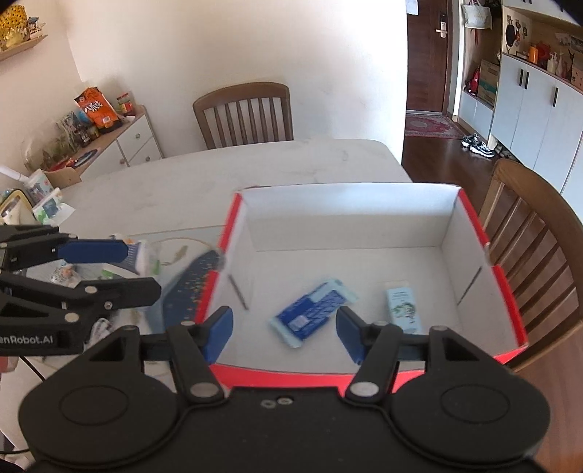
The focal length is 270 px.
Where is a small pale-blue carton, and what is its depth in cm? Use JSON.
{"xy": [403, 307], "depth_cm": 26.4}
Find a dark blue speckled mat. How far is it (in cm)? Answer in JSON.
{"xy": [190, 287], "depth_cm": 36.6}
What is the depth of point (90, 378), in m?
0.05
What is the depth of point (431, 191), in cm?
28.5
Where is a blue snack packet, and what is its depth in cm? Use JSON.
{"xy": [312, 312], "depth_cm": 29.7}
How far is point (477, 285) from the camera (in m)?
0.23
